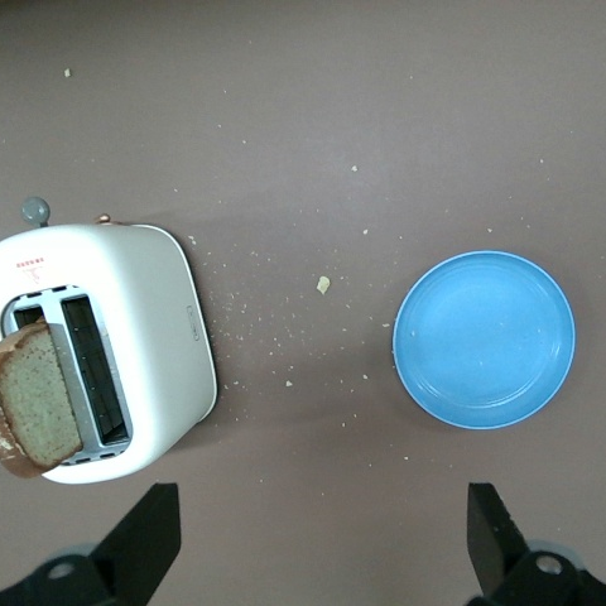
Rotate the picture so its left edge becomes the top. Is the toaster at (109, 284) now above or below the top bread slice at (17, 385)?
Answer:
Below
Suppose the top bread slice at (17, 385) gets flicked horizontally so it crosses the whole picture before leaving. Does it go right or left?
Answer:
Right
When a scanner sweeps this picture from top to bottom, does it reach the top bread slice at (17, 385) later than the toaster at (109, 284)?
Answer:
Yes
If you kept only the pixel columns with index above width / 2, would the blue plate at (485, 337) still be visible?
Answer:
Yes
